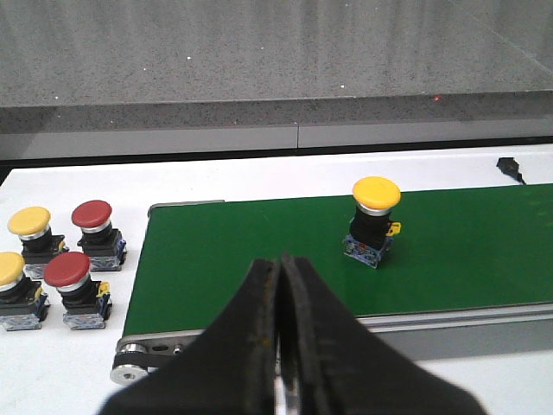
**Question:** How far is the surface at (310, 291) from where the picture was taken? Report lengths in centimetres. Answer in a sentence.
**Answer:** The surface at (310, 291) lies at roughly 9.5 centimetres from the camera.

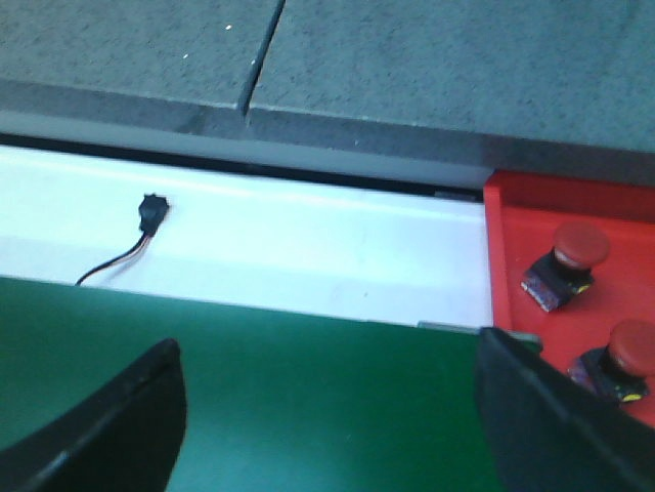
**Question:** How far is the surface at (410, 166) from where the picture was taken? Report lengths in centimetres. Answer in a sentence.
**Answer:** The surface at (410, 166) lies at roughly 45.9 centimetres from the camera.

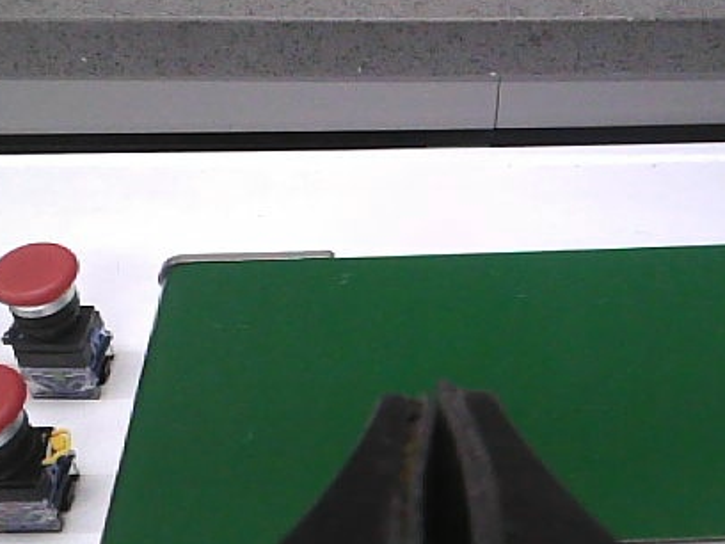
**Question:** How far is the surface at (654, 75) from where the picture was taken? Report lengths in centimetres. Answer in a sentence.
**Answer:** The surface at (654, 75) lies at roughly 54.3 centimetres from the camera.

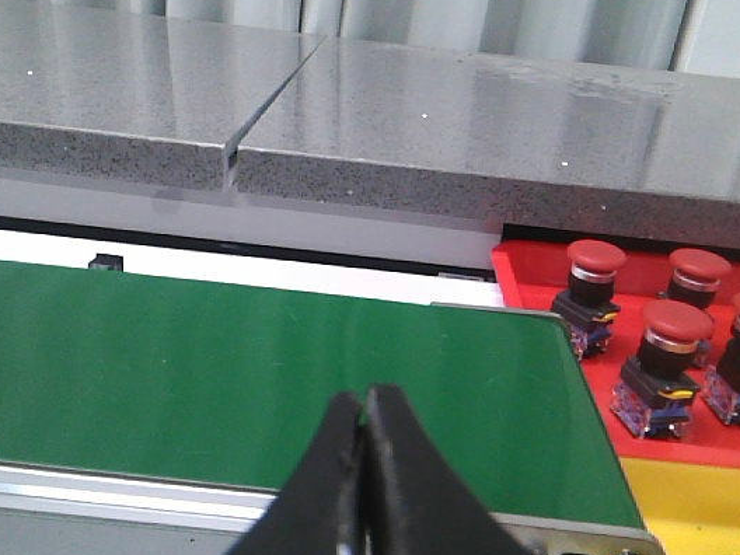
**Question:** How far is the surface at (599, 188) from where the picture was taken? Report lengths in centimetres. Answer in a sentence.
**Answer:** The surface at (599, 188) lies at roughly 52.4 centimetres from the camera.

